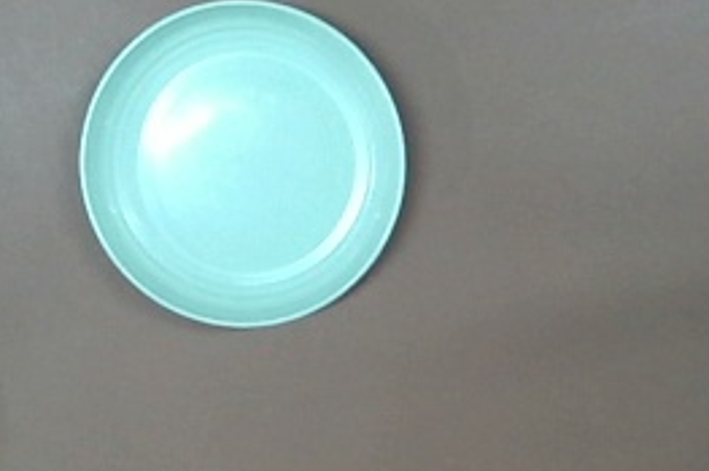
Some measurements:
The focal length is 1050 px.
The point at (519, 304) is 0.0 cm above the table.
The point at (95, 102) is 2.6 cm above the table.
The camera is 66.5 cm above the table.
